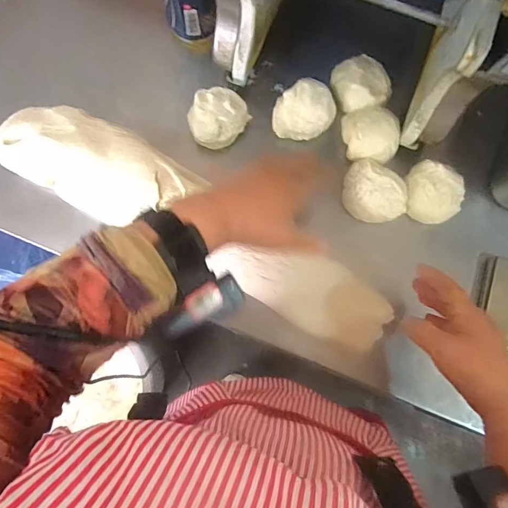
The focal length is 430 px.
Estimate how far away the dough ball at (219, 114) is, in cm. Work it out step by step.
Edge pixels: (186, 118), (251, 118)
True span ≈ 7.8 cm
Span in pixels = 251 − 186 = 65 px
Depth = focal length × true span / span in pixels = 430 × 7.8 / 65 = 51.6 cm
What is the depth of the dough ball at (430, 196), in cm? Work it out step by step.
Edge pixels: (431, 160), (431, 225)
True span ≈ 7.8 cm
Span in pixels = 225 − 160 = 65 px
Depth = focal length × true span / span in pixels = 430 × 7.8 / 65 = 51.6 cm
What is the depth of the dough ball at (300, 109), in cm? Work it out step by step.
Edge pixels: (272, 110), (337, 110)
True span ≈ 7.8 cm
Span in pixels = 337 − 272 = 65 px
Depth = focal length × true span / span in pixels = 430 × 7.8 / 65 = 51.6 cm
